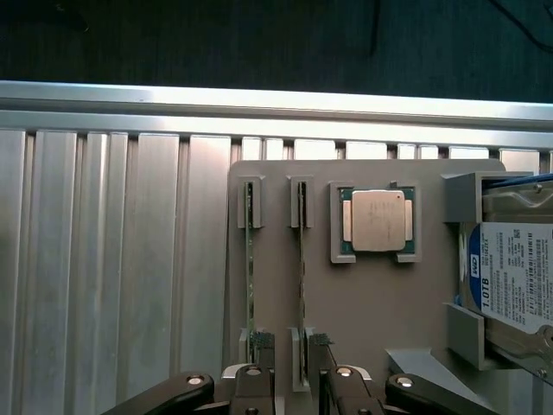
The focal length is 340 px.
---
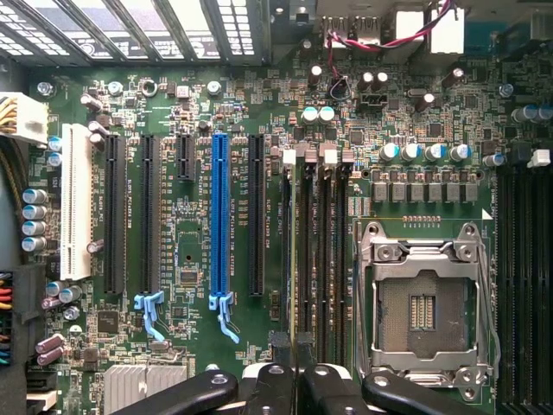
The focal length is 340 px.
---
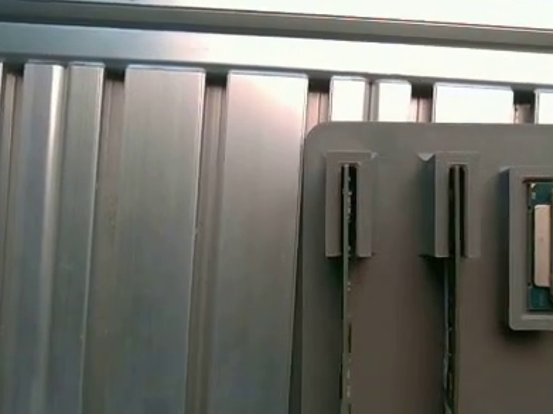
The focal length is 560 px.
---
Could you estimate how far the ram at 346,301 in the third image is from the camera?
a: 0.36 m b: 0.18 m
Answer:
b: 0.18 m
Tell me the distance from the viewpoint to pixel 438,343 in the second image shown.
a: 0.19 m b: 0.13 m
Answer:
a: 0.19 m
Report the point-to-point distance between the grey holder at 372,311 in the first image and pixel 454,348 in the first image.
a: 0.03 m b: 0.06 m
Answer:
b: 0.06 m
